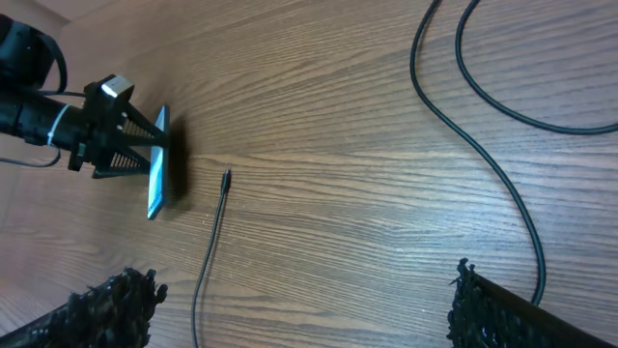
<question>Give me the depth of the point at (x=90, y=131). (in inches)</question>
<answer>Roughly 14.8 in from the viewpoint.</answer>
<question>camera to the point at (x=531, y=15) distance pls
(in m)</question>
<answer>About 0.275 m.</answer>
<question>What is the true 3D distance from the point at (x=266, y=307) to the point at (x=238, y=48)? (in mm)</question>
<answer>~358 mm</answer>
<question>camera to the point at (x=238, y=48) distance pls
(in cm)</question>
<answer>Its depth is about 46.4 cm.</answer>
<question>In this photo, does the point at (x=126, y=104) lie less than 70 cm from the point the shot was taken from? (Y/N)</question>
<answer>Y</answer>
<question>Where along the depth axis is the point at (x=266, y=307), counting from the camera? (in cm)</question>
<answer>Looks like 34.6 cm.</answer>
